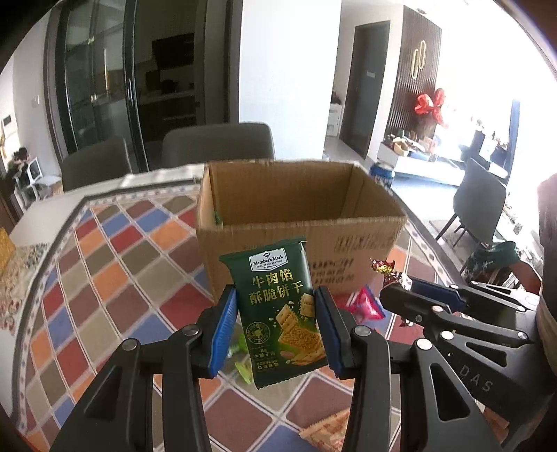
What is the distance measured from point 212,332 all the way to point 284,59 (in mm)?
1375

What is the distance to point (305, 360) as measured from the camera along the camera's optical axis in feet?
0.338

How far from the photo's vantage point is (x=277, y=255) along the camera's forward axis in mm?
117

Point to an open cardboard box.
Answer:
(299, 236)

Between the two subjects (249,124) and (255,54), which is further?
(255,54)

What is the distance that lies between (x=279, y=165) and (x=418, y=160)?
2.375 meters

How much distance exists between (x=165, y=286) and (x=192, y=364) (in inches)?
10.78

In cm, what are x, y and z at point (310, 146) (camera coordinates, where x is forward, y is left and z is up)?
(138.2, -23.9, 62.5)

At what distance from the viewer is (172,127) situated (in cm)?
259.5

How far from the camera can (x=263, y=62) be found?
931 mm

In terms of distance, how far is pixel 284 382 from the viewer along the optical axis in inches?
8.26

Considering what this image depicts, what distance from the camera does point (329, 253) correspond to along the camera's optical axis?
8.59 inches

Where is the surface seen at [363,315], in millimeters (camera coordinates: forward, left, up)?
(256, -118, -106)

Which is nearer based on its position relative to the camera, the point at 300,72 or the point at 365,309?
the point at 365,309

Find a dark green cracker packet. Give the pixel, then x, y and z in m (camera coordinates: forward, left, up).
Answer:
(279, 313), at (0.109, -0.002, -0.041)

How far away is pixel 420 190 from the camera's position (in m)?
2.120

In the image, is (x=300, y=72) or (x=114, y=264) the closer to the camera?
(x=114, y=264)

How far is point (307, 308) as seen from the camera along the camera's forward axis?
110mm

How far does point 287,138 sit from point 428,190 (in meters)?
2.059
